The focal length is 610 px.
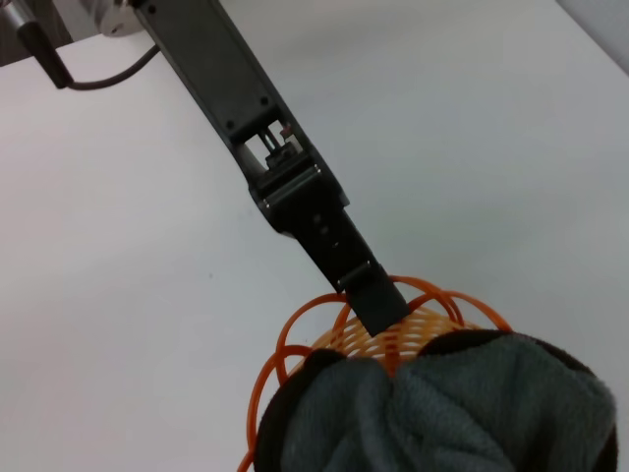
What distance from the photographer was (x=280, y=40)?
1.587 feet

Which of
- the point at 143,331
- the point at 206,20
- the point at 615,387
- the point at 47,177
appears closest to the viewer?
the point at 206,20

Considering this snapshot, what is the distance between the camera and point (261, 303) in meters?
0.39

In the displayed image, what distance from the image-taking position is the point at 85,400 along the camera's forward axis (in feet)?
1.26

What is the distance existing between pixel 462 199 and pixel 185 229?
189mm

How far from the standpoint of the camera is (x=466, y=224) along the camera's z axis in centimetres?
40.0

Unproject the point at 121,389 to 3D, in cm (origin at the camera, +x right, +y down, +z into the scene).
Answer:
(-11.0, 9.9, 38.2)

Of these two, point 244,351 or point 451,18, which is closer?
point 244,351

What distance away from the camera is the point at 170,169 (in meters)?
0.44

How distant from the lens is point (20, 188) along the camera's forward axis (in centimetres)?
44.7

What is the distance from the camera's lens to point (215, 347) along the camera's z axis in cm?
38.4

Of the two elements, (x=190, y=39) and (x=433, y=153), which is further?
(x=433, y=153)

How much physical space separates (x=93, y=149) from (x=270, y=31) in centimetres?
16.6

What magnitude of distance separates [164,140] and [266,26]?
129 millimetres

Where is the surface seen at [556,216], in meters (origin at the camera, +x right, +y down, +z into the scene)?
(0.167, -0.009, 0.399)

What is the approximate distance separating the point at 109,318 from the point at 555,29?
0.38 metres

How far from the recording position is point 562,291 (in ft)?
1.23

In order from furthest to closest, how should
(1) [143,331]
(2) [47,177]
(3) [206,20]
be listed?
(2) [47,177] → (1) [143,331] → (3) [206,20]

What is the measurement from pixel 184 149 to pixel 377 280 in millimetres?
287

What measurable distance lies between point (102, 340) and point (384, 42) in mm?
299

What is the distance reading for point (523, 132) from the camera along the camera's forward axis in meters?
0.43

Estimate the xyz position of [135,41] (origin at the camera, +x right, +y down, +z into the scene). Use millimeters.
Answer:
(-130, -150, 489)

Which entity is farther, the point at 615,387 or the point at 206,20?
the point at 615,387
